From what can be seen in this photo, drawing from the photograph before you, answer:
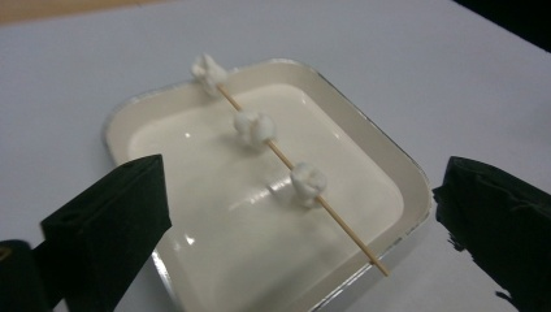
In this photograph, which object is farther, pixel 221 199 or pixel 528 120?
pixel 528 120

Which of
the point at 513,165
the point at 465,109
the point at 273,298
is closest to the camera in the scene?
the point at 273,298

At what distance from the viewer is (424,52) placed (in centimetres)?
29.6

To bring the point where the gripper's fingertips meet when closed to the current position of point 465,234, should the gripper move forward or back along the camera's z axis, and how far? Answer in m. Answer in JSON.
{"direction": "back", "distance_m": 0.039}

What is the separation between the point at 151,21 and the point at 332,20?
185mm

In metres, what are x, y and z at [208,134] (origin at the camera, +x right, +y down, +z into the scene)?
(-0.042, -0.014, 0.181)

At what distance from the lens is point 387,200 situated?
172mm

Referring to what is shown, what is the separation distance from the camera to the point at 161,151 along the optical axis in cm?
16.8

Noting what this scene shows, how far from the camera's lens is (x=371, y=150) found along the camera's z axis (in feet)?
0.614

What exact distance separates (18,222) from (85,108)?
0.258ft

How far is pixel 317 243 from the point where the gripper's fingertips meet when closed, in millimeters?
55

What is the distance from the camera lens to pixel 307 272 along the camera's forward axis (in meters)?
0.139

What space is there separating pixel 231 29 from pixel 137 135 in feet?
0.488

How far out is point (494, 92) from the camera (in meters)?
0.270

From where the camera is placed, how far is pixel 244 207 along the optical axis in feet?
0.507

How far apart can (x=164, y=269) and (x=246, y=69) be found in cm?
14.1

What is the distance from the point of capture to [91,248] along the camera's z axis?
5.7 centimetres

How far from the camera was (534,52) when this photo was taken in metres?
0.339

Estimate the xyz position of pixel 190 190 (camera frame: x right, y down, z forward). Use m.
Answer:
(-0.046, 0.019, 0.156)

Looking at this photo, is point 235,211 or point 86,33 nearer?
point 235,211

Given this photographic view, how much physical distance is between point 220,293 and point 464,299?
0.125 meters

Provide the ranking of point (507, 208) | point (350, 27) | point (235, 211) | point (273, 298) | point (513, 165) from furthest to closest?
point (350, 27) → point (513, 165) → point (235, 211) → point (273, 298) → point (507, 208)

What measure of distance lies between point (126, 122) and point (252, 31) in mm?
158

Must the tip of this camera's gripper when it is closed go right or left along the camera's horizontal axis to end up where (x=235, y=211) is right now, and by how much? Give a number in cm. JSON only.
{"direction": "left", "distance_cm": 3.1}

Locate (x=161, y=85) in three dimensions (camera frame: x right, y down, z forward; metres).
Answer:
(-0.082, -0.051, 0.205)

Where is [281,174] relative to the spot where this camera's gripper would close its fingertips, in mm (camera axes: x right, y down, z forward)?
(-6, 5, 59)
